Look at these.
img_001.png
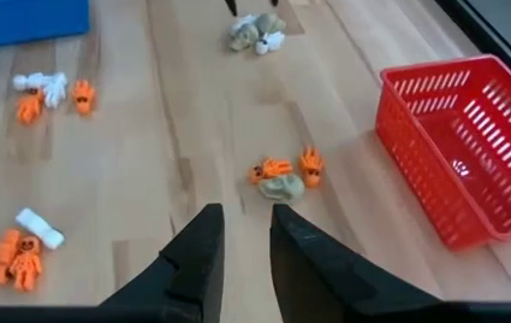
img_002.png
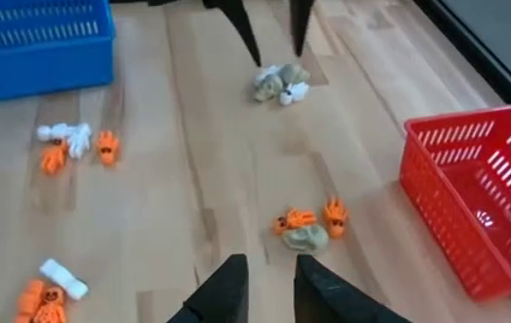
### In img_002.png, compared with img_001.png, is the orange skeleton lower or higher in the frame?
lower

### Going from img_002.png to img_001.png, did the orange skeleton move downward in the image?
no

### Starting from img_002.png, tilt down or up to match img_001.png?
down

